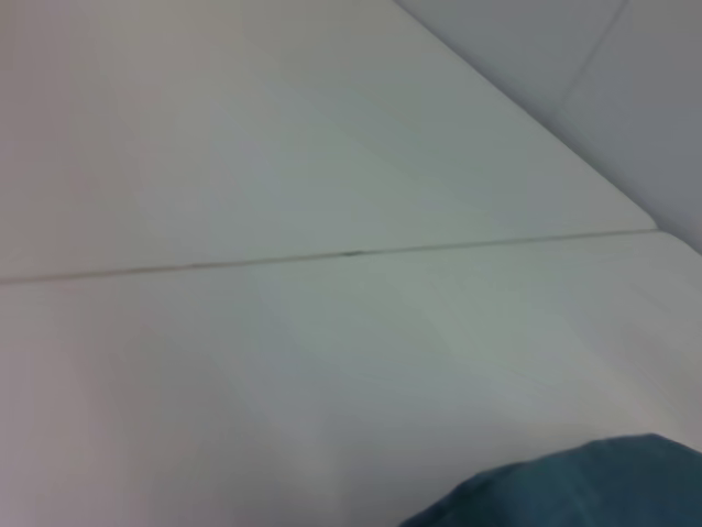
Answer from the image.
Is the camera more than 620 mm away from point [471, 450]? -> No.
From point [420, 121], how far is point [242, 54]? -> 186 mm.
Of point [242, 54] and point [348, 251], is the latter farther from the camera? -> No.
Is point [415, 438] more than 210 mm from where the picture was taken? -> Yes.
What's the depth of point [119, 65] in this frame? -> 489 mm.
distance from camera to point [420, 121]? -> 673 mm.
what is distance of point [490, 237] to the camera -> 535 mm.
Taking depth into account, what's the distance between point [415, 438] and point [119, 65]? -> 345 mm.
